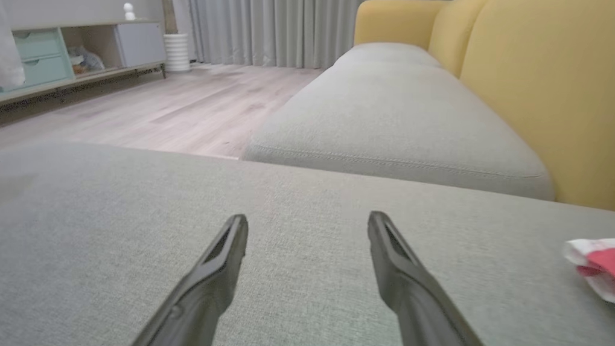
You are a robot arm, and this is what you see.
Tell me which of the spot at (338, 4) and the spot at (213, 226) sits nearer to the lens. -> spot at (213, 226)
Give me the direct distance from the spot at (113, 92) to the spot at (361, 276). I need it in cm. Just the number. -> 283.2
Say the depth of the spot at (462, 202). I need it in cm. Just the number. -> 30.2
